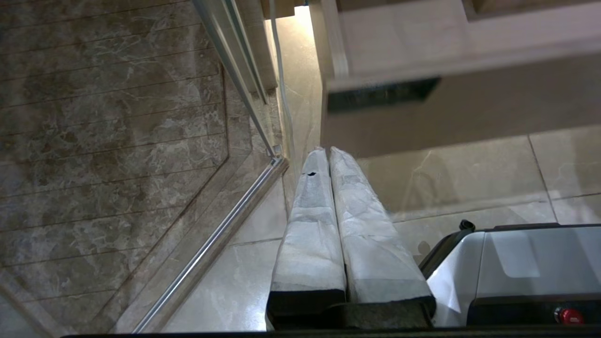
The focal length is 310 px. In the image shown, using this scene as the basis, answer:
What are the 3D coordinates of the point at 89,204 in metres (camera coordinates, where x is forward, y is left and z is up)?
(0.689, 0.469, -0.064)

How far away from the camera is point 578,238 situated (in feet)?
1.357

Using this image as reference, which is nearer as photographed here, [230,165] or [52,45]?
[230,165]

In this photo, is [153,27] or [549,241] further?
[153,27]

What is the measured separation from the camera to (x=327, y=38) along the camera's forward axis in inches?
13.83

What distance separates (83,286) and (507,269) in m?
0.783

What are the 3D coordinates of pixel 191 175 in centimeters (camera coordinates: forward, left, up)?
(69.2, 24.2, 0.0)

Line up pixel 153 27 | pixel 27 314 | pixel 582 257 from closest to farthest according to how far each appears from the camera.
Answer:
pixel 582 257
pixel 27 314
pixel 153 27

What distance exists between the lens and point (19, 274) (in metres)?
0.673

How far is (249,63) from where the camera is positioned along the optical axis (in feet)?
1.800

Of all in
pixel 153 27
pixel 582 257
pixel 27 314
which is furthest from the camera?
pixel 153 27

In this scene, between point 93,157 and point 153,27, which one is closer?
point 93,157

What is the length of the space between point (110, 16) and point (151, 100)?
0.296 metres

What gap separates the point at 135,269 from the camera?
64.9cm

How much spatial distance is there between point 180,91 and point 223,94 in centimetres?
10.7

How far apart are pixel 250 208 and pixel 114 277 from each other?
0.317 metres

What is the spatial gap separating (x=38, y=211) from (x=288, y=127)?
1.960ft

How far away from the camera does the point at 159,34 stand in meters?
0.802

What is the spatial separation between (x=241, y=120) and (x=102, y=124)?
337 mm

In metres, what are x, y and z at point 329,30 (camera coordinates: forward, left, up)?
(0.353, -0.034, 0.167)

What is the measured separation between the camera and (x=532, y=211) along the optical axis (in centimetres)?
66.5

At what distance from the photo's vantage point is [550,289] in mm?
409

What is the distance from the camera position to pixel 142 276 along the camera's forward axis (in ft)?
2.118
